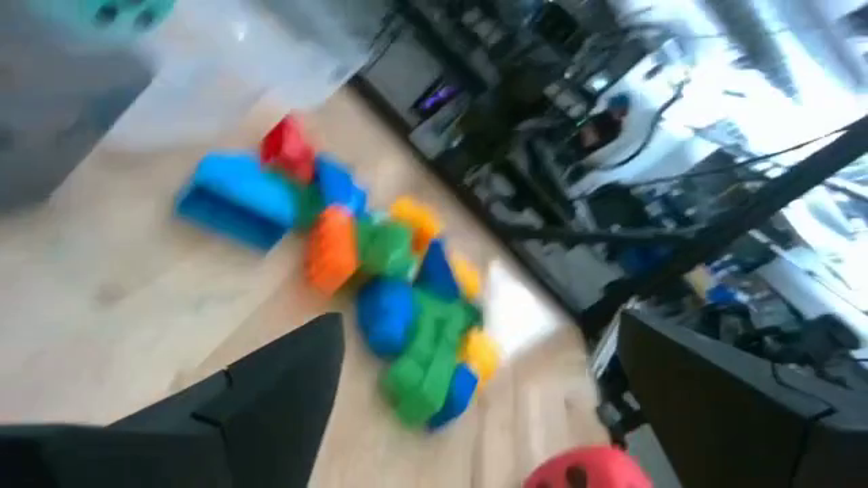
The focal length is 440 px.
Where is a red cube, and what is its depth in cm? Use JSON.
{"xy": [288, 151], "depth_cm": 34.5}
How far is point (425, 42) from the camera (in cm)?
102.8
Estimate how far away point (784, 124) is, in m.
4.018
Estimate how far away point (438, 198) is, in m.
0.639
